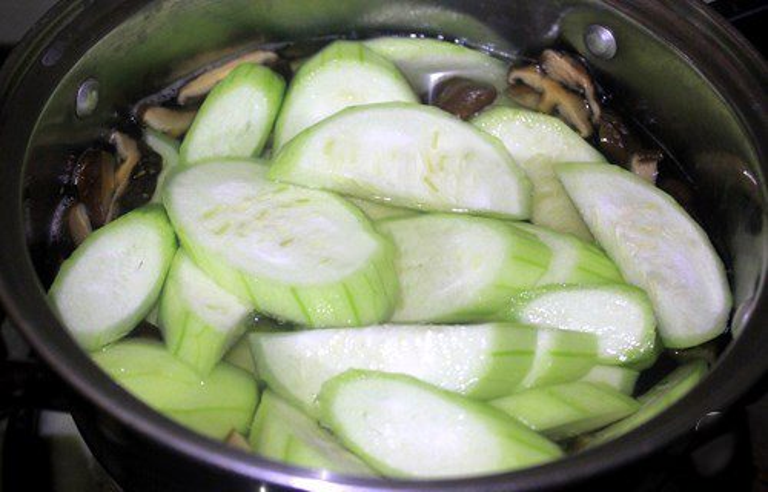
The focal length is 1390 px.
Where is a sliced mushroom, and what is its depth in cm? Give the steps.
Pixel: (220, 74)
Opposite edges: (177, 97), (271, 51)
Size in pixels = √((271 - 177)² + (97 - 51)²) = 105 px
Real size ≈ 3.2 cm
Depth = focal length × real size / size in pixels = 1390 × 3.2 / 105 = 42.4 cm
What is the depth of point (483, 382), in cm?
34.1
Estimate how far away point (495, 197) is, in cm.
38.3
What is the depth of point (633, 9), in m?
0.406
